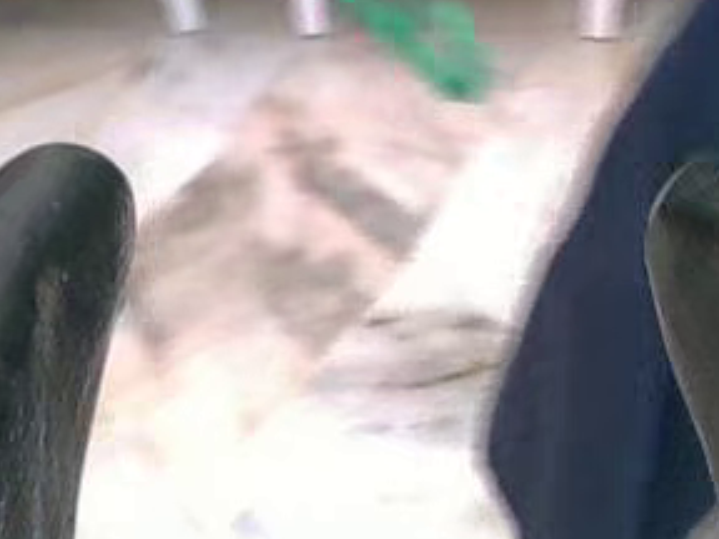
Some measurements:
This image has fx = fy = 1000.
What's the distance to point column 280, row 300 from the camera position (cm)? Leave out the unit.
103.4
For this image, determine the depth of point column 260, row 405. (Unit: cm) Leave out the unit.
95.8
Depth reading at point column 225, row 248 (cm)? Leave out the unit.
108.3
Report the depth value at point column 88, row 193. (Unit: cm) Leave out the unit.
9.0
